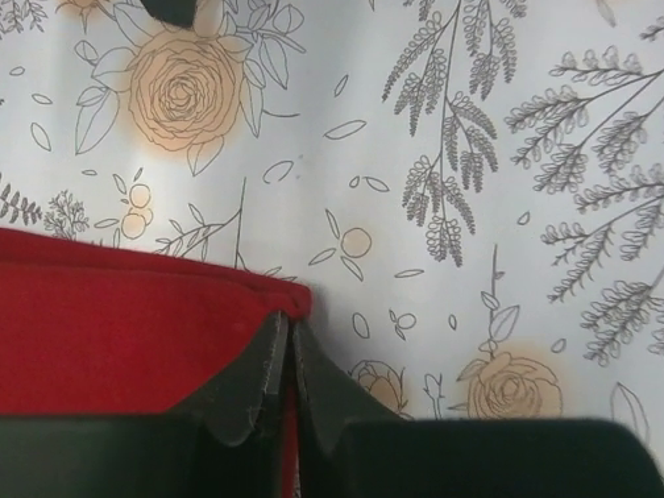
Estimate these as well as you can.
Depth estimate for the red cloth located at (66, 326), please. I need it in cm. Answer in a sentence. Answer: From where the picture was taken, the red cloth located at (66, 326) is about 15.7 cm away.
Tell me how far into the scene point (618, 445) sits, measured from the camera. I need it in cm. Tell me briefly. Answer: The distance from the camera to point (618, 445) is 3.4 cm.
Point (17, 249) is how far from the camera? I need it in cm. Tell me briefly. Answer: The camera is separated from point (17, 249) by 17.3 cm.
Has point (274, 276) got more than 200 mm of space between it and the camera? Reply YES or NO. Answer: NO
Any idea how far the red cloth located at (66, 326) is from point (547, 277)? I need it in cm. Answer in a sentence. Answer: Measured point to point, the red cloth located at (66, 326) and point (547, 277) are 14.6 cm apart.
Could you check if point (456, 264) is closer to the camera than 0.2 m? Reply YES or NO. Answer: YES
